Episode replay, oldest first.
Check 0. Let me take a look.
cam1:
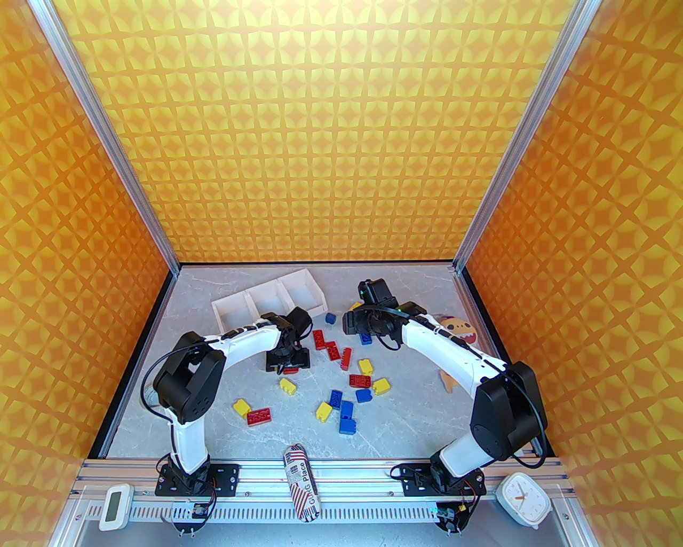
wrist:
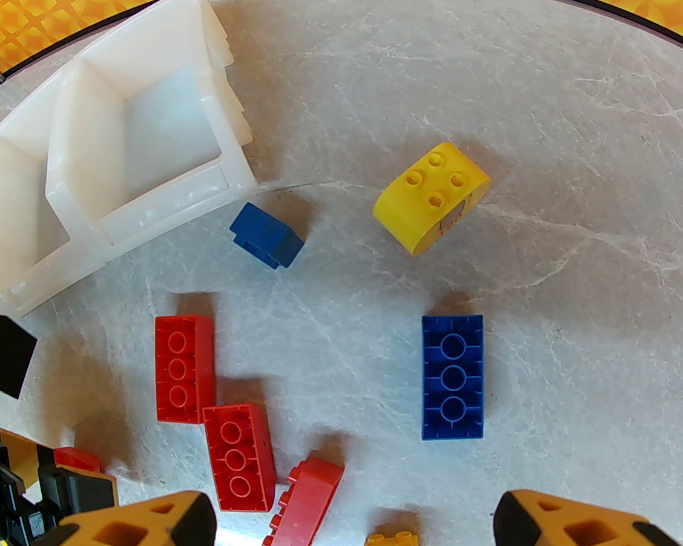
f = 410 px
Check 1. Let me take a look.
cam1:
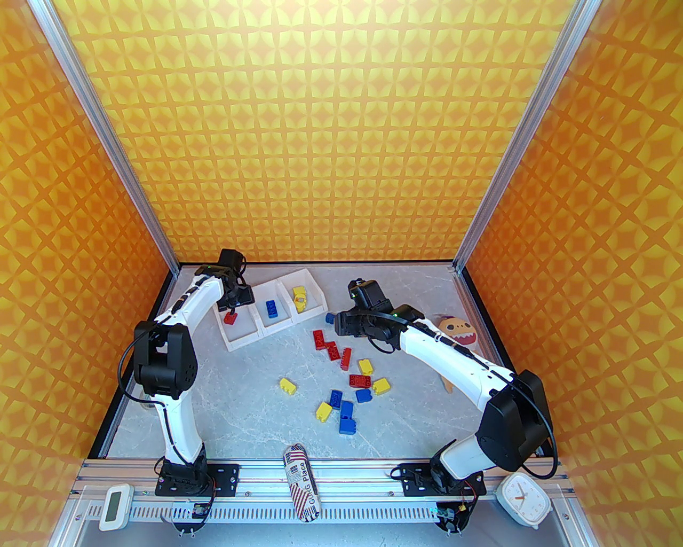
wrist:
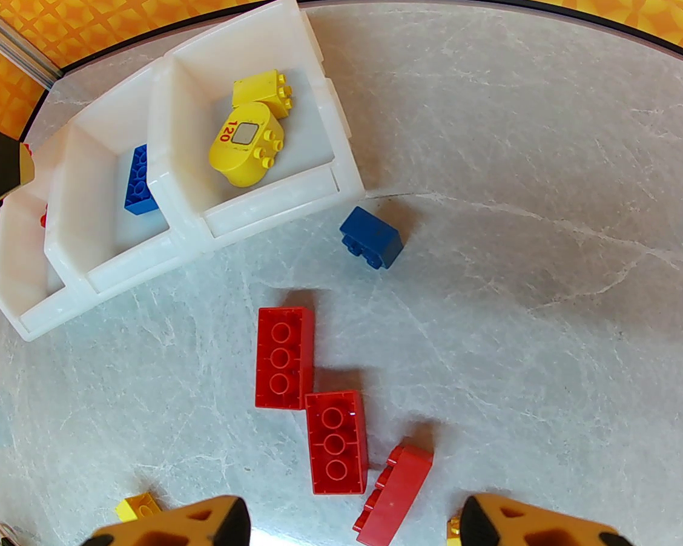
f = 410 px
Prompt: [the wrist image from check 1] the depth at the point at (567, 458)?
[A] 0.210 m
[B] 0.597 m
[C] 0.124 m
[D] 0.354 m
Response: A

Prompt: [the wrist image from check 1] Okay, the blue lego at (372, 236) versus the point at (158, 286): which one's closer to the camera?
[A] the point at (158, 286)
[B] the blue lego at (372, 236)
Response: B

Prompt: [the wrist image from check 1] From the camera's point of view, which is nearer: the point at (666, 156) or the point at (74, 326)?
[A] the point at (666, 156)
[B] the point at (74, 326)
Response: A

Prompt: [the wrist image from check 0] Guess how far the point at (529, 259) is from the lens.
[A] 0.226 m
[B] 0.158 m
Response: A

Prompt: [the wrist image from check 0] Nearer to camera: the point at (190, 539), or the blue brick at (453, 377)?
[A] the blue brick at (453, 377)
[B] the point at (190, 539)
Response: B

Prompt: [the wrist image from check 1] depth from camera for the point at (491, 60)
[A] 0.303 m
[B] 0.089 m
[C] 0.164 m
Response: A

